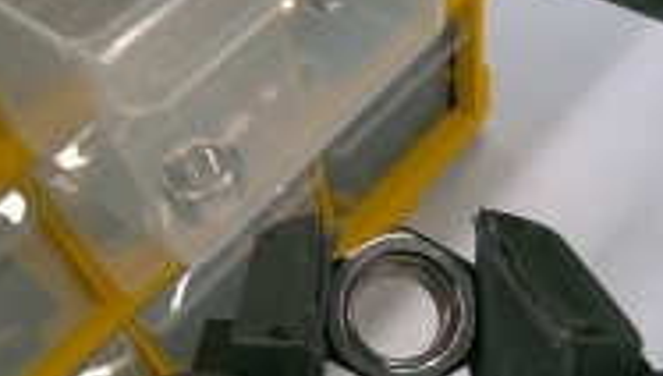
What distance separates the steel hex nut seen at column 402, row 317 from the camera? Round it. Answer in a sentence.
The scene depth at the steel hex nut seen at column 402, row 317 is 42 centimetres.
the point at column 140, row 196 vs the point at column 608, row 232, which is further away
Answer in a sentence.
Given the point at column 140, row 196 and the point at column 608, row 232, the farther one from the lens is the point at column 608, row 232.
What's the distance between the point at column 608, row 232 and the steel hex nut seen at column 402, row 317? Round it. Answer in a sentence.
The actual distance between the point at column 608, row 232 and the steel hex nut seen at column 402, row 317 is close to 13 centimetres.
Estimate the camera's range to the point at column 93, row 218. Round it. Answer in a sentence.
Measured from the camera, the point at column 93, row 218 is 28 centimetres away.
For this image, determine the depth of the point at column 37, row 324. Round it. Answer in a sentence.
From where the picture was taken, the point at column 37, row 324 is about 29 centimetres away.
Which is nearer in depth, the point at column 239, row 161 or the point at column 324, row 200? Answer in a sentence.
Looking at the point at column 239, row 161 and the point at column 324, row 200, the camera sits closer to the point at column 239, row 161.
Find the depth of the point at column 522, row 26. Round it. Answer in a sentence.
The distance from the camera to the point at column 522, row 26 is 55 centimetres.
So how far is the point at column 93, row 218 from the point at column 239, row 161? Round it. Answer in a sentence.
The distance from the point at column 93, row 218 to the point at column 239, row 161 is 11 centimetres.
